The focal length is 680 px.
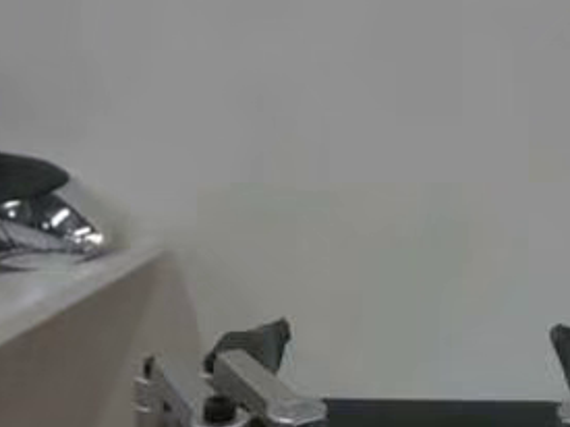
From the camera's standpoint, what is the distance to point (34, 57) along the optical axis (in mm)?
755

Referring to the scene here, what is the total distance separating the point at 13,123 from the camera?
774mm

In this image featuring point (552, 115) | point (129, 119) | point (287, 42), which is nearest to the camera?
point (552, 115)

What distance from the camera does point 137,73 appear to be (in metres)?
0.73

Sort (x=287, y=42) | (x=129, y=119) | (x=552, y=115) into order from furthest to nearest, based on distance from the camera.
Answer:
(x=129, y=119), (x=287, y=42), (x=552, y=115)

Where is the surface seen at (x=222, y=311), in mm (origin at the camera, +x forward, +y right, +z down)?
(743, -61, 102)

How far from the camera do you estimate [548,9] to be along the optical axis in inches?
23.74

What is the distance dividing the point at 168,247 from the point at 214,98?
165 millimetres

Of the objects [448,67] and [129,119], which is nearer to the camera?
[448,67]

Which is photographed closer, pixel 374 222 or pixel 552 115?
pixel 552 115

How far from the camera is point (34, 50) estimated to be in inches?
29.67

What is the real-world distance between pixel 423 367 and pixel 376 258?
12.3 cm

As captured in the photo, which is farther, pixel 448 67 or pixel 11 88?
pixel 11 88

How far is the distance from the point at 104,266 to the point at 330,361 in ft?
0.80

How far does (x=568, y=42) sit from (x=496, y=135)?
11.2cm

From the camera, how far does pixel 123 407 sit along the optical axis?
2.614 feet

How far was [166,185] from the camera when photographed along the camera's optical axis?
0.74m

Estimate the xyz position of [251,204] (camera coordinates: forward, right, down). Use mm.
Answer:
(714, -31, -10)

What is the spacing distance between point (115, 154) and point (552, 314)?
0.48m

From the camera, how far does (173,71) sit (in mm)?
715

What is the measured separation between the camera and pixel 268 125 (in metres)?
0.70

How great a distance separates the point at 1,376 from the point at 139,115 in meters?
0.34

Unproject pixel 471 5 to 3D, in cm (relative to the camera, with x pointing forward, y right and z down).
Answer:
(62.2, 17.8, -19.9)
